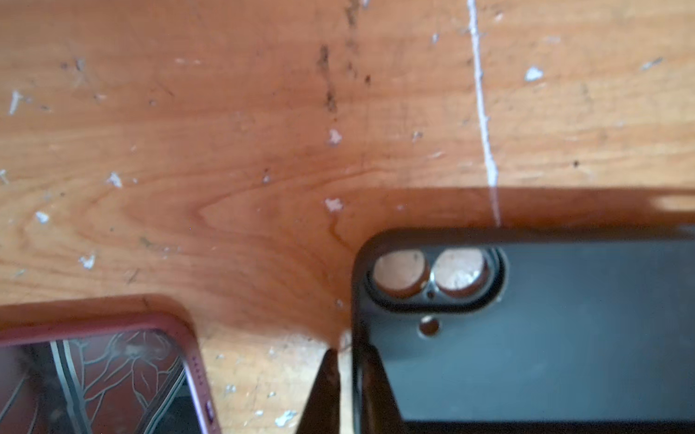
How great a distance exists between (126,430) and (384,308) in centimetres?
9.4

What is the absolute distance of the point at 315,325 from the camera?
4.10 inches

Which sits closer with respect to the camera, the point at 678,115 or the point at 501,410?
the point at 678,115

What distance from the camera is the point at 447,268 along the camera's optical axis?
9.5 cm

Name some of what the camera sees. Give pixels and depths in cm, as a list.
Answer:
- phone [13, 404]: 10.8 cm
- reddish case [203, 381]: 10.9 cm

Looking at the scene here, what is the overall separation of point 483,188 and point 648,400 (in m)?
0.087

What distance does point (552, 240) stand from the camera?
0.294 feet

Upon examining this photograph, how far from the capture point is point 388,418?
0.070 meters

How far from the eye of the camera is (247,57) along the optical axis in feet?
0.261

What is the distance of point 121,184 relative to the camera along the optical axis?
91 mm

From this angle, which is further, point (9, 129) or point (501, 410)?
point (501, 410)

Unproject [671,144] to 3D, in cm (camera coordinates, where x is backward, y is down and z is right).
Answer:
(-8.5, -1.9, 8.8)

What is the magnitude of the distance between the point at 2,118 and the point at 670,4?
0.593 ft

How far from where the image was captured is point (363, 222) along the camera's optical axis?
93mm

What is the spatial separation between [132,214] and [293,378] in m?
0.071

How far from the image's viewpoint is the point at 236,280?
0.328 ft

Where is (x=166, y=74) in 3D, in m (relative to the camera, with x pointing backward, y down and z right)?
(-0.081, -0.036, -0.049)
